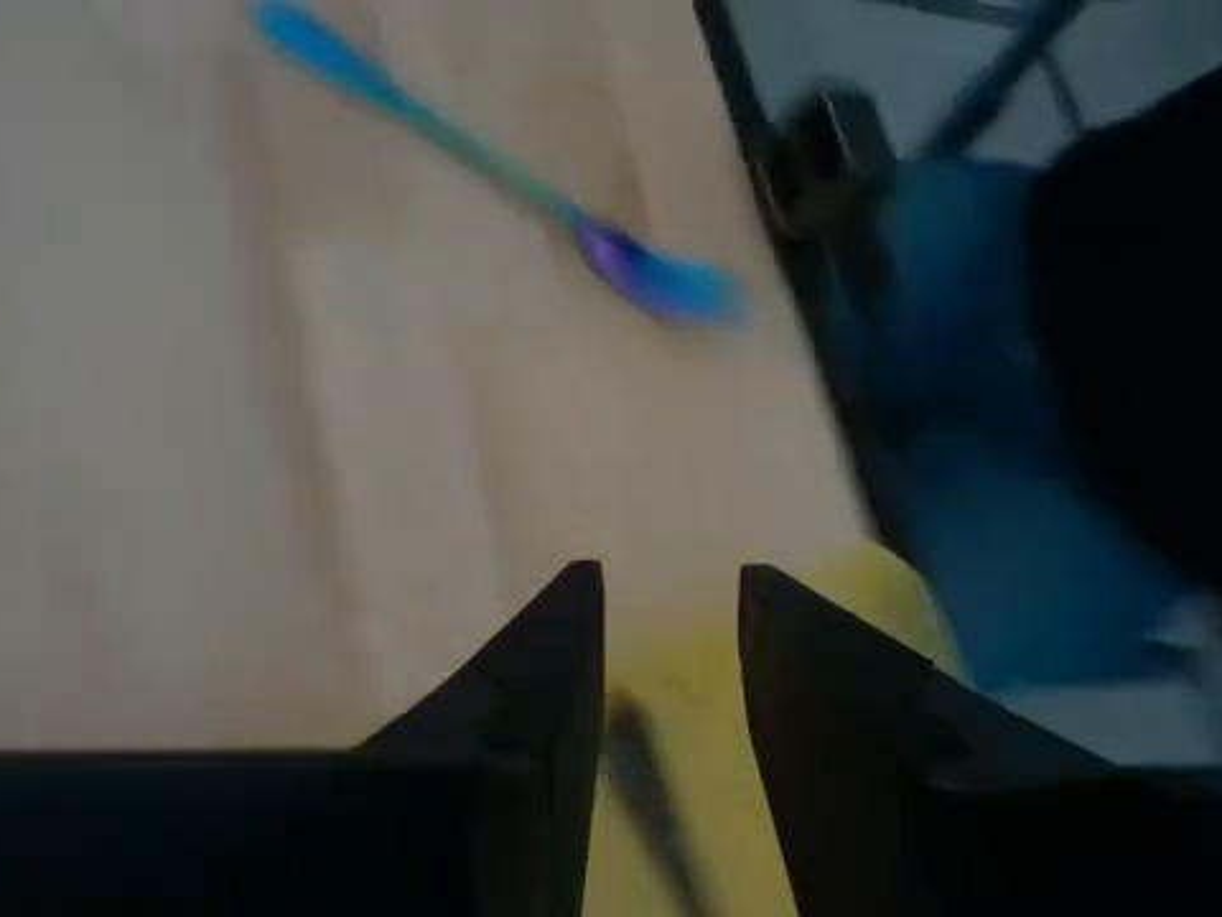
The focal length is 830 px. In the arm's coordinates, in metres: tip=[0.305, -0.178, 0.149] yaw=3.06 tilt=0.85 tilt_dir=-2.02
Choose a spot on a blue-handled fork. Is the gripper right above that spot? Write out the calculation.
Blue-handled fork: at (484, 154)
Spot straight below the gripper: (448, 736)
Offset right in the picture ≈ -0.009 m, ignoring height (the point only appears right of the landing spot because of the viewpoint)
Offset up in the picture ≈ 0.206 m
Picture right, in the arm's axes = (cos(yaw), sin(yaw)) = (cos(3.06), sin(3.06)) = (-0.997, 0.082)
Picture up, in the arm's axes = (-sin(yaw), cos(yaw)) = (-0.082, -0.997)
Move = offset right × picture right + offset up × picture up = -0.009 × (-0.997, 0.082) + 0.206 × (-0.082, -0.997) = (-0.008, -0.206) m
Target = tip + move = (0.305, -0.178) + (-0.008, -0.206) = (0.297, -0.384) m
Length of the move = √((-0.008)² + (-0.206)²) = 0.206 m
Lined up (within 0.02 m)? 0.206 ≥ 0.02, so no
